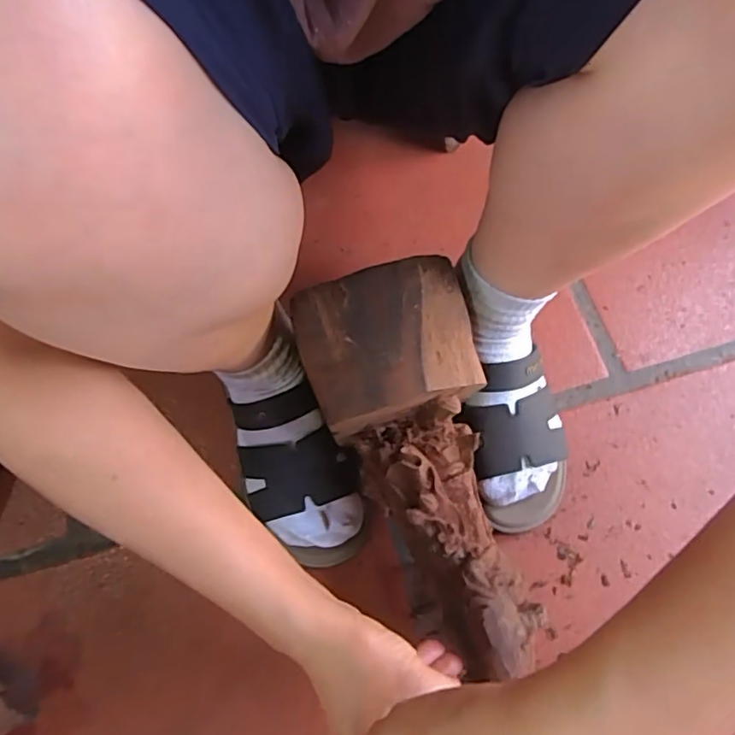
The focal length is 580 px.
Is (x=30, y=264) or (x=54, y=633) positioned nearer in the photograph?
(x=30, y=264)

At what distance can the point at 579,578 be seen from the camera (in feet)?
1.599

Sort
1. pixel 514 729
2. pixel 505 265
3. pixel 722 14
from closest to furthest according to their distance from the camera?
pixel 722 14, pixel 514 729, pixel 505 265

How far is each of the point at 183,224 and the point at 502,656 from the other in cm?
33.6

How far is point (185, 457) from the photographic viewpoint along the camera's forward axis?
0.319m

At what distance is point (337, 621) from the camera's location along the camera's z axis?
0.323 m

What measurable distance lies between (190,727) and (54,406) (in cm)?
31.9

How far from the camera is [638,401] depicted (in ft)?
1.791

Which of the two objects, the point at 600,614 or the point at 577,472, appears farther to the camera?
the point at 577,472

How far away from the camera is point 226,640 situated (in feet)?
1.559

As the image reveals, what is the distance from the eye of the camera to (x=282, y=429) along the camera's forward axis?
454 mm

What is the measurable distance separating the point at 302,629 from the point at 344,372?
0.508ft

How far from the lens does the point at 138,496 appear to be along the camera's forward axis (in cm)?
29.2

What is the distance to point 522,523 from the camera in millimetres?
479

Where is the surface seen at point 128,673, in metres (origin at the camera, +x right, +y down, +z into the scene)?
(-0.193, 0.247, 0.467)

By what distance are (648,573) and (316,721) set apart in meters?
0.297

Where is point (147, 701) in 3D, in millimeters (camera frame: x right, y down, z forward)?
(-175, 266, 460)

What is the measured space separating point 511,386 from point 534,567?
0.158 m

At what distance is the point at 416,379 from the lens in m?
0.381

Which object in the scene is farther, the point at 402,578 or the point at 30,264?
the point at 402,578

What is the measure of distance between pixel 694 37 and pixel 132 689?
54.2cm

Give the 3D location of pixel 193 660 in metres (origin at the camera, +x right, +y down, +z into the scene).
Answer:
(-0.142, 0.239, 0.471)

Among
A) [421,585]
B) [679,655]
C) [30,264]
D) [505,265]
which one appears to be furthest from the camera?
[421,585]
